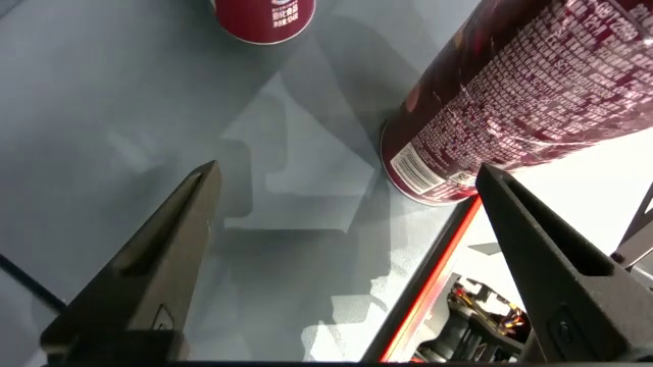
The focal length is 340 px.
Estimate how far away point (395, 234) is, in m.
0.19
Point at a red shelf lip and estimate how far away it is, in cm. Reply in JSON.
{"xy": [439, 276], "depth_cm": 19.1}
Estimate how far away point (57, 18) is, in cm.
20.5
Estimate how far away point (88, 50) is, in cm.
20.2
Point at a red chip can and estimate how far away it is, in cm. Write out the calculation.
Position in the image: (263, 21)
Edge pixels: (219, 22), (308, 22)
Span in pixels = 308 - 219 = 89 px
Physical span ≈ 5.3 cm
Depth = focal length · physical span / span in pixels = 340 · 5.3 / 89 = 20.2 cm
